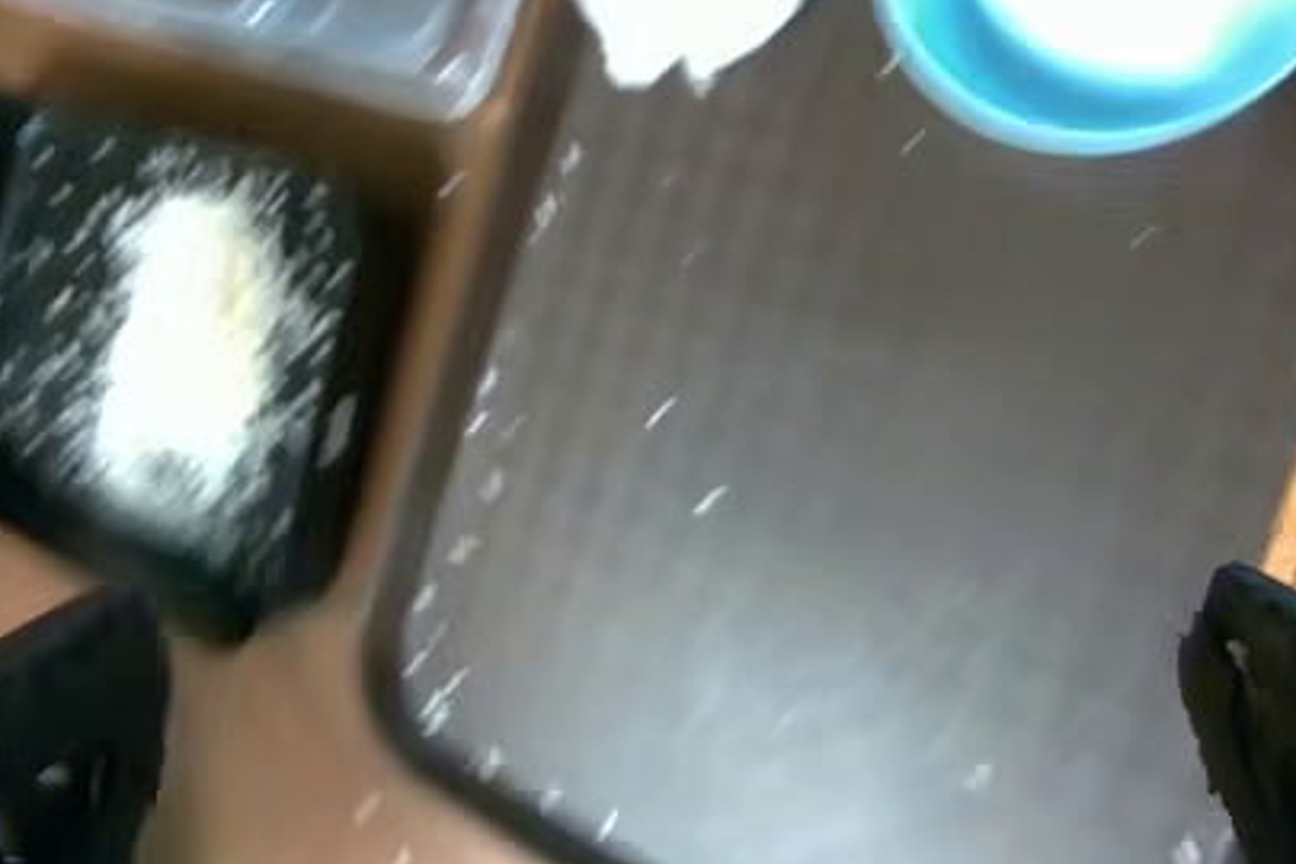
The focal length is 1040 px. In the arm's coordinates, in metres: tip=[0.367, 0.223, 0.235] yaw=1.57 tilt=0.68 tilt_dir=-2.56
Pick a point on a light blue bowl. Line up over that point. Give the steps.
Light blue bowl: pixel (1035, 104)
Spot straight below the gripper: (988, 492)
Offset right in the picture ≈ 0.020 m
Offset up in the picture ≈ 0.108 m
Picture right, in the arm's axes = (cos(yaw), sin(yaw)) = (cos(1.57), sin(1.57)) = (0.001, 1.000)
Picture up, in the arm's axes = (-sin(yaw), cos(yaw)) = (-1.000, 0.001)
Move = offset right × picture right + offset up × picture up = 0.020 × (0.001, 1.000) + 0.108 × (-1.000, 0.001) = (-0.108, 0.020) m
New position = tip + move = (0.367, 0.223) + (-0.108, 0.020) = (0.259, 0.243) m
Distance to move = √((-0.108)² + 0.020²) = 0.110 m
Lined up before moving (within 0.02 m)? 0.110 ≥ 0.02, so no
